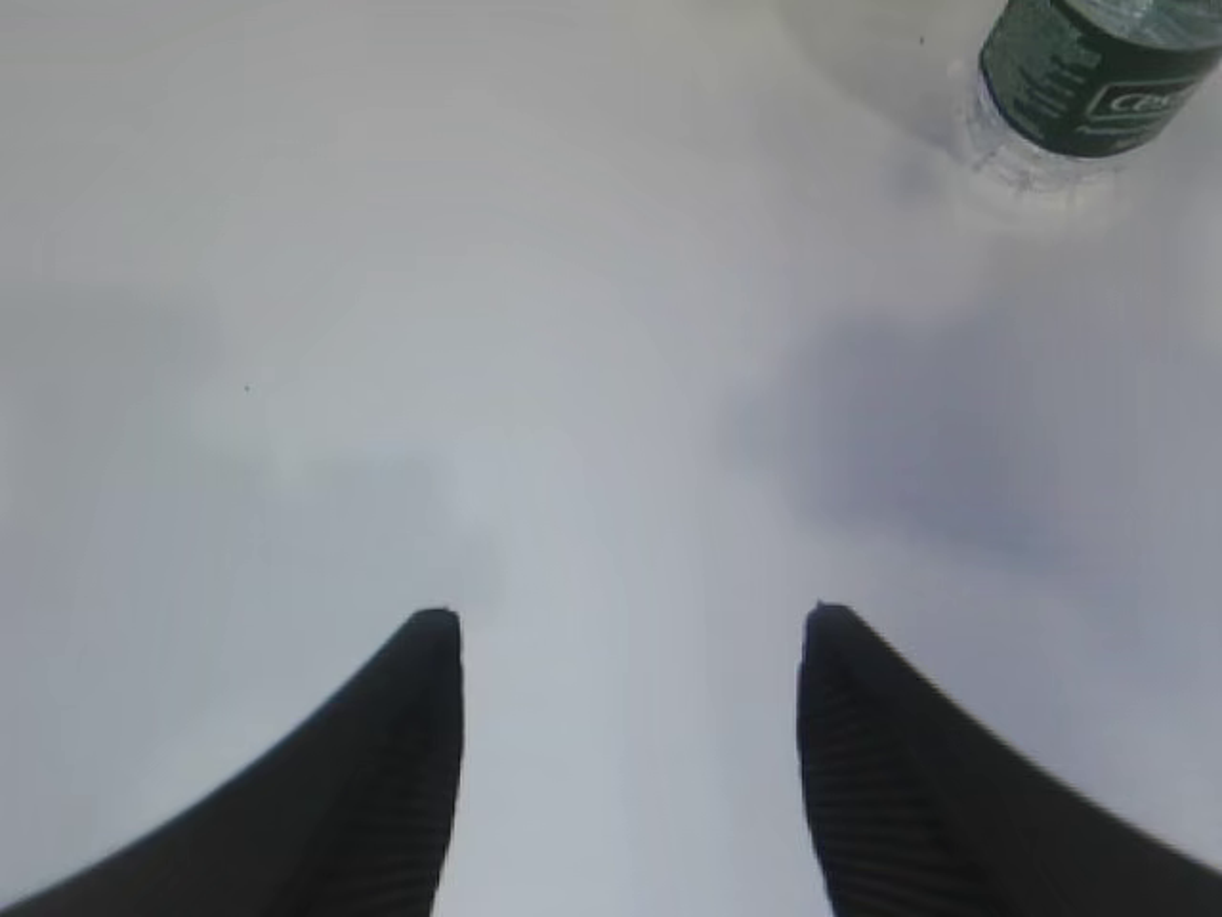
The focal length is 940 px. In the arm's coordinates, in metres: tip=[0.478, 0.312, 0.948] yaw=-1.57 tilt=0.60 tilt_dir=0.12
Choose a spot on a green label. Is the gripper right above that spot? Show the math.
Green label: at (1089, 94)
Spot straight below the gripper: (665, 659)
Gap right in the image ≈ 0.117 m
Gap up in the image ≈ 0.152 m
Image right, in the arm's axes = (cos(yaw), sin(yaw)) = (cos(-1.57), sin(-1.57)) = (0.001, -1.000)
Image up, in the arm's axes = (-sin(yaw), cos(yaw)) = (1.000, 0.001)
Move = gap right × image right + gap up × image up = 0.117 × (0.001, -1.000) + 0.152 × (1.000, 0.001) = (0.152, -0.117) m
Goal = tip + move = (0.478, 0.312) + (0.152, -0.117) = (0.630, 0.195) m
Length of the move = √(0.152² + (-0.117)²) = 0.192 m
Lined up (within 0.02 m)? 0.192 ≥ 0.02, so no
